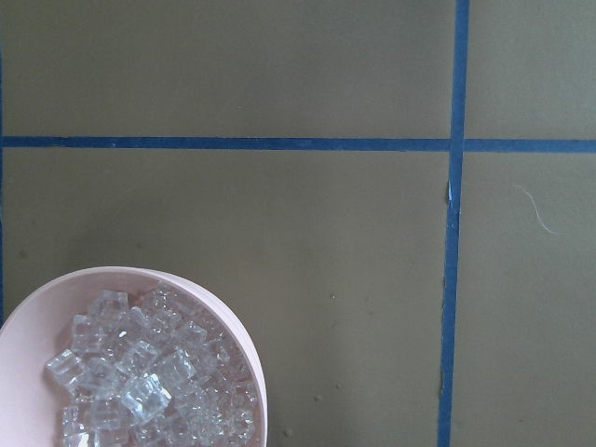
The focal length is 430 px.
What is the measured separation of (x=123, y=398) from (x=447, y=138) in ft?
1.036

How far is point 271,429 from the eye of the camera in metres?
0.375

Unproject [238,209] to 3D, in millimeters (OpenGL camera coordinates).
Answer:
(-52, 10, -369)

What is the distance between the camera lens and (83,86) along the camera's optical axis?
380 mm

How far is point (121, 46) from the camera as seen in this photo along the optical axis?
14.72 inches

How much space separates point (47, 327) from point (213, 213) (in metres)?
0.154

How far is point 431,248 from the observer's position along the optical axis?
35.2cm

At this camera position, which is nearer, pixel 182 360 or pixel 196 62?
pixel 182 360

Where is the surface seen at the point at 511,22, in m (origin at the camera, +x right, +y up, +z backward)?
(0.166, 0.156, -0.336)

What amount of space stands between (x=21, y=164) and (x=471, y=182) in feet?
1.292

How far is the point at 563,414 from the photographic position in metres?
0.346

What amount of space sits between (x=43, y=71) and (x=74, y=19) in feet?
0.176

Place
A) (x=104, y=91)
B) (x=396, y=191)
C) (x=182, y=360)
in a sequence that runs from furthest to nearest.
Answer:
(x=104, y=91), (x=396, y=191), (x=182, y=360)

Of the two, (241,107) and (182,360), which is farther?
(241,107)

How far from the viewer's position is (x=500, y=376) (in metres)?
0.351

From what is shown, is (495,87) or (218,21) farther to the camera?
(218,21)

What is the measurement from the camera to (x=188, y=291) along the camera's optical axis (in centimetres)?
28.3

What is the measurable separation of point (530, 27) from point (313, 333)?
0.301m

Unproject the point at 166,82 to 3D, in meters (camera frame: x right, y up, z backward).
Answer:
(-0.114, 0.120, -0.371)

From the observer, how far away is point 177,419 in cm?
33.3

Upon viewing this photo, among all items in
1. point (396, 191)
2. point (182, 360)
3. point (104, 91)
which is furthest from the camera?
point (104, 91)

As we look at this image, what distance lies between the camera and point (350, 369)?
0.365 m

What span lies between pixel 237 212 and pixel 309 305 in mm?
100
